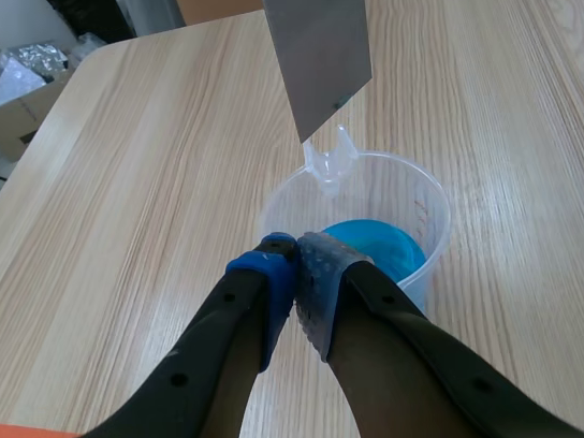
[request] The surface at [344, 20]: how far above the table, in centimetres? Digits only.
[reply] 18.1
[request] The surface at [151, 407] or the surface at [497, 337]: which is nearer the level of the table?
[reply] surface at [497, 337]
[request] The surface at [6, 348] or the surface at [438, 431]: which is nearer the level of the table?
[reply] surface at [6, 348]
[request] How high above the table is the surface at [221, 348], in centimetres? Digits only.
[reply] 18.5
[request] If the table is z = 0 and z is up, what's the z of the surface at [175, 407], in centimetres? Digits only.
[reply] 19.3
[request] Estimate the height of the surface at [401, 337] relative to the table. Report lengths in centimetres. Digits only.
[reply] 17.5
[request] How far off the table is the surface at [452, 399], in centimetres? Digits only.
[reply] 18.2
